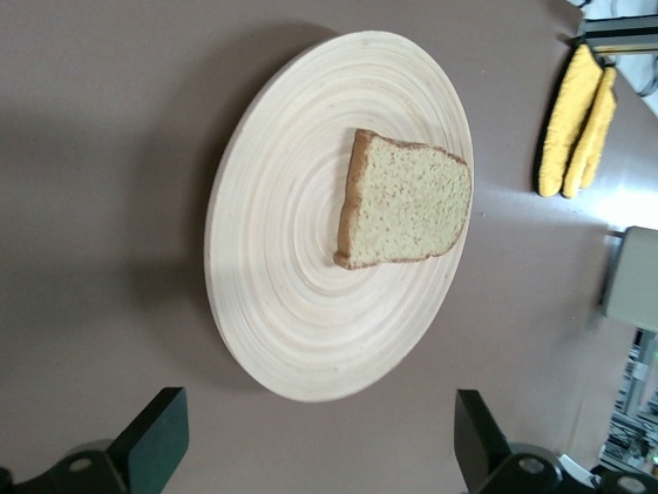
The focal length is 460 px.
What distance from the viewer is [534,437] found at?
3.268ft

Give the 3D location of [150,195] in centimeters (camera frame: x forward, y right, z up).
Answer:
(28.6, -11.0, 3.2)

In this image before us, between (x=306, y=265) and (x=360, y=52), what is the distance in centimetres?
16.8

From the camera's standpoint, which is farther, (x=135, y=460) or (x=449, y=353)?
(x=449, y=353)

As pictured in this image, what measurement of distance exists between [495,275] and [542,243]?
0.539 feet

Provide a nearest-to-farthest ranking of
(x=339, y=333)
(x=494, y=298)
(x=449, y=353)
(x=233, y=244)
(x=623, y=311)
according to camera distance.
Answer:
(x=233, y=244)
(x=339, y=333)
(x=449, y=353)
(x=494, y=298)
(x=623, y=311)

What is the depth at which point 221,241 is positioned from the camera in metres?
0.28

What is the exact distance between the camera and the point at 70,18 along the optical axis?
236mm

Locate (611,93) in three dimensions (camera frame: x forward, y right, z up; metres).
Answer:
(0.749, 0.484, 0.263)

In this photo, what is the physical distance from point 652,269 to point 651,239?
0.236ft

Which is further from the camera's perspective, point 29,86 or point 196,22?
point 196,22

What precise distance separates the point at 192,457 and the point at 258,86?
28.2 cm

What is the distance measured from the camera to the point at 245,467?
39.5 cm

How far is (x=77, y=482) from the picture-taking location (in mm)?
101

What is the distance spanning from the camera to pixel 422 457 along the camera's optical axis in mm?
626

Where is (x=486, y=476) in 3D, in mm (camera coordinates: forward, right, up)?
(112, 40, -58)

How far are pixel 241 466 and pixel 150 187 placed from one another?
0.25 metres

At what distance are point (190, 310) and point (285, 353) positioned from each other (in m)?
0.08

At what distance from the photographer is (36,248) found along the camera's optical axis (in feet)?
0.82

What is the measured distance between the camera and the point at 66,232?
0.26 m

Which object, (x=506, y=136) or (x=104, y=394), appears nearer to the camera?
(x=104, y=394)

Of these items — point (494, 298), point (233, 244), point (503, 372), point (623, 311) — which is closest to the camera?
point (233, 244)

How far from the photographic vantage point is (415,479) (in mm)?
626
